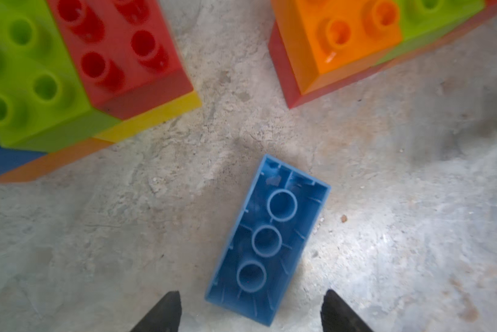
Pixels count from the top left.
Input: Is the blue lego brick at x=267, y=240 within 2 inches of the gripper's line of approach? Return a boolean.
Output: True
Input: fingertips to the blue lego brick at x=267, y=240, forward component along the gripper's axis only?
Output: Roughly 9 millimetres.
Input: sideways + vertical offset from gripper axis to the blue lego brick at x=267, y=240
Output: Right by 7 millimetres, up by 24 millimetres.
